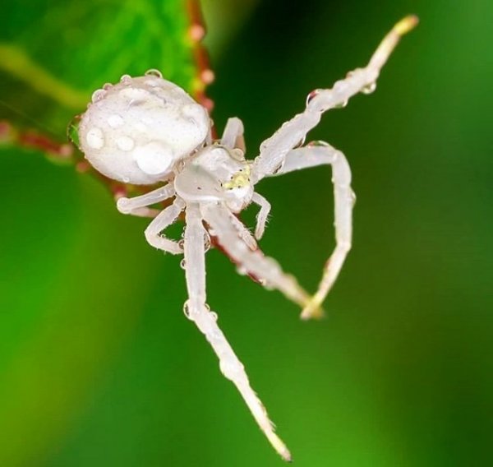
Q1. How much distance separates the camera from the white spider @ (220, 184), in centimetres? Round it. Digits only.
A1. 5

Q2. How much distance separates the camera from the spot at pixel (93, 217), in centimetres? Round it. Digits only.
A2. 5

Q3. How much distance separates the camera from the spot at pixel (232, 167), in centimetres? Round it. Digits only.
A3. 5

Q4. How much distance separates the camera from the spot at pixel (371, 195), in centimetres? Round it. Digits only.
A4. 5

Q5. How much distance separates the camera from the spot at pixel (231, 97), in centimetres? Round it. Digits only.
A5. 5

